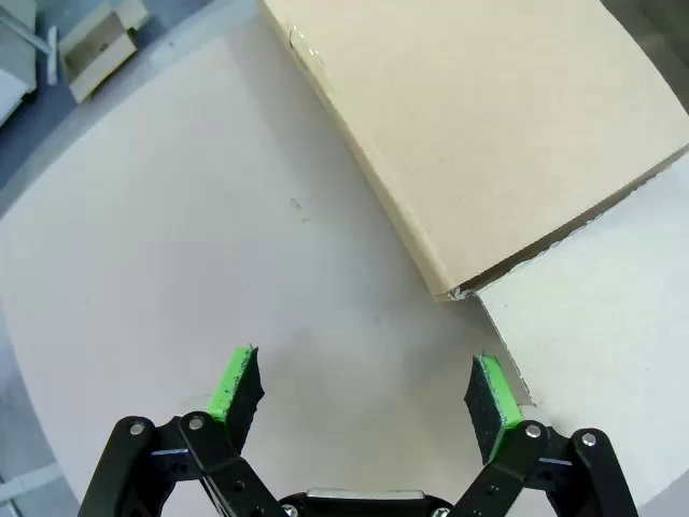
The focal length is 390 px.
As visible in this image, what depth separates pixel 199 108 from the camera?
10.72 inches

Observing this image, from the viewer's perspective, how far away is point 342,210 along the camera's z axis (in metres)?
0.248

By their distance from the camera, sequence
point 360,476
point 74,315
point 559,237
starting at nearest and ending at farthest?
point 559,237
point 360,476
point 74,315

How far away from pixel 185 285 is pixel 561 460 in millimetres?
246

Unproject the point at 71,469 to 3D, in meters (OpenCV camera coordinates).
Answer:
(-0.251, 0.188, 0.260)

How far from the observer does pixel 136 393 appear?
25.6 cm

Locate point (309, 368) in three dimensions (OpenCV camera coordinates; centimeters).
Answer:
(-2.2, 6.6, 24.1)

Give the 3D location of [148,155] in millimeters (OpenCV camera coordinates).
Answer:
(-156, -86, 275)

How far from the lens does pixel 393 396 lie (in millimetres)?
233

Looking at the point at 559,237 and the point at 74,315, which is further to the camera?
the point at 74,315

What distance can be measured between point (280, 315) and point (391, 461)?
0.120 metres

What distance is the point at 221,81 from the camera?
27.2 cm

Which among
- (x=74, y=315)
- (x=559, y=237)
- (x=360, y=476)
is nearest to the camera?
(x=559, y=237)

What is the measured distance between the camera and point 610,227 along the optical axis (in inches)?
5.00

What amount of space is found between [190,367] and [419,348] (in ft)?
0.514

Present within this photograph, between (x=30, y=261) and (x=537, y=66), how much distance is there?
41.4cm

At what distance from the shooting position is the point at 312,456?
23.5cm

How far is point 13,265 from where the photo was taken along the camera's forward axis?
290 millimetres

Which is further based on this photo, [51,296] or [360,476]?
[51,296]

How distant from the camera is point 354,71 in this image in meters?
0.141

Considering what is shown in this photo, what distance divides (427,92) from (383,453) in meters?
0.209

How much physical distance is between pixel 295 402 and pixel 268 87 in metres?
0.222
